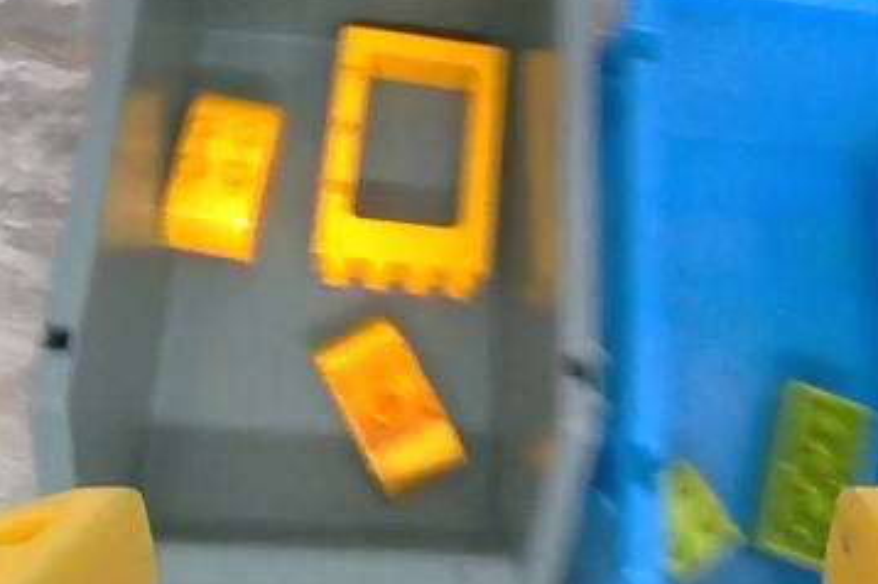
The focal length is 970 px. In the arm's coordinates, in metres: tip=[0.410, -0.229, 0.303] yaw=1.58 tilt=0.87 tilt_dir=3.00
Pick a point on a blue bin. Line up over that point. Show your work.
Blue bin: pixel (832, 229)
Spot straight below the gripper: (367, 580)
Error right in the image ≈ 0.201 m
Error up in the image ≈ 0.145 m
Image right, in the arm's axes = (cos(yaw), sin(yaw)) = (cos(1.58), sin(1.58)) = (-0.009, 1.000)
Image up, in the arm's axes = (-sin(yaw), cos(yaw)) = (-1.000, -0.009)
Move = error right × image right + error up × image up = 0.201 × (-0.009, 1.000) + 0.145 × (-1.000, -0.009) = (-0.147, 0.200) m
Goal = tip + move = (0.410, -0.229) + (-0.147, 0.200) = (0.263, -0.029) m
Distance to move = √((-0.147)² + 0.200²) = 0.248 m
Lined up to begin with (within 0.02 m)? 0.248 ≥ 0.02, so no
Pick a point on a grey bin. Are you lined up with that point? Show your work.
Grey bin: pixel (96, 303)
Spot straight below the gripper: (367, 580)
Error right in the image ≈ -0.081 m
Error up in the image ≈ 0.071 m
Image right, in the arm's axes = (cos(yaw), sin(yaw)) = (cos(1.58), sin(1.58)) = (-0.009, 1.000)
Image up, in the arm's axes = (-sin(yaw), cos(yaw)) = (-1.000, -0.009)
Move = error right × image right + error up × image up = -0.081 × (-0.009, 1.000) + 0.071 × (-1.000, -0.009) = (-0.070, -0.082) m
Goal = tip + move = (0.410, -0.229) + (-0.070, -0.082) = (0.340, -0.311) m
Distance to move = √((-0.070)² + (-0.082)²) = 0.108 m
Lined up (within 0.02 m)? 0.108 ≥ 0.02, so no
